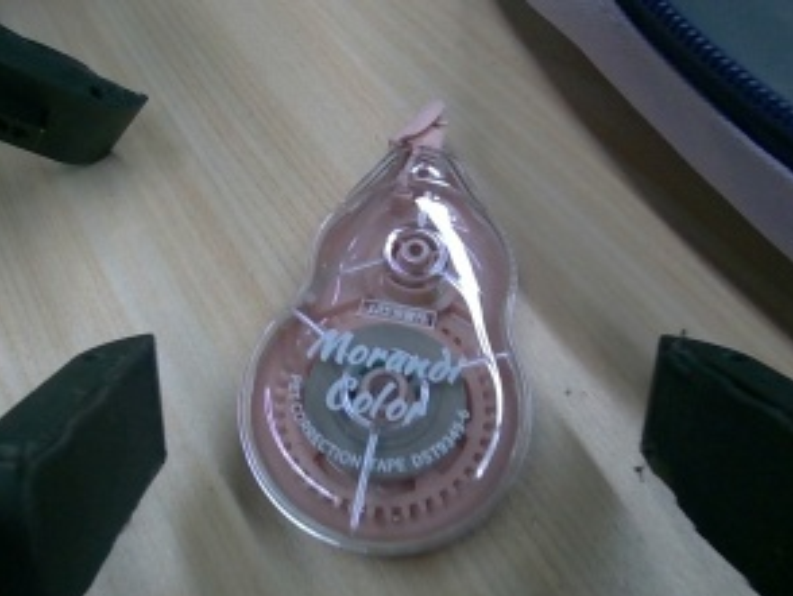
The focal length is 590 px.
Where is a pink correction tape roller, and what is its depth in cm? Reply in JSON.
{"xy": [384, 408], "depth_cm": 10.6}
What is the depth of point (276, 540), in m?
0.108
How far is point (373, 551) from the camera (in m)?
0.103
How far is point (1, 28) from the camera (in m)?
0.112
